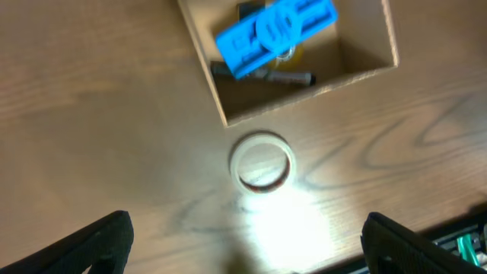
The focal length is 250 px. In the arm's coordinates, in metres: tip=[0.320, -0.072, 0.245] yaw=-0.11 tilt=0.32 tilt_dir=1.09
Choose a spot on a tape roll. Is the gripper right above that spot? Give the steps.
Tape roll: pixel (257, 139)
Where the gripper would land: (222, 132)
Gap right in the image ≈ 0.047 m
Gap up in the image ≈ -0.009 m
Image right, in the arm's axes = (cos(yaw), sin(yaw)) = (cos(-0.11), sin(-0.11)) = (0.994, -0.110)
Image up, in the arm's axes = (-sin(yaw), cos(yaw)) = (0.110, 0.994)
Move = gap right × image right + gap up × image up = 0.047 × (0.994, -0.110) + (-0.009) × (0.110, 0.994) = (0.046, -0.014) m
Target = tip + move = (0.320, -0.072) + (0.046, -0.014) = (0.366, -0.086) m
Distance to move = √(0.046² + (-0.014)²) = 0.048 m
Lined up (within 0.02 m)? 0.048 ≥ 0.02, so no
